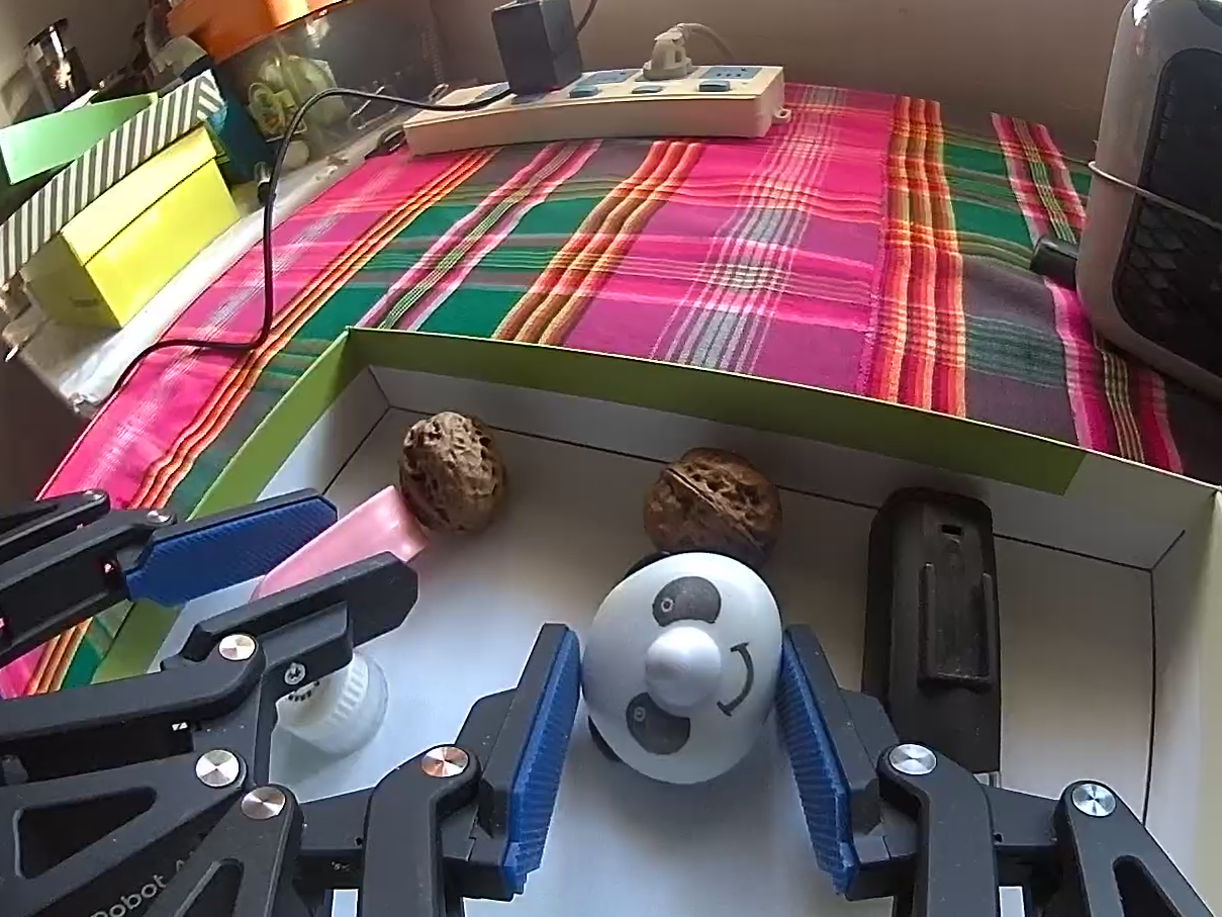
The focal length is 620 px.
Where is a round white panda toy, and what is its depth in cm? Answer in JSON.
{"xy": [683, 645], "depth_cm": 10.6}
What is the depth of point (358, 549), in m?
0.134
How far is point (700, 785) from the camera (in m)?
0.114
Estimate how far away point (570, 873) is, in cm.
10.5
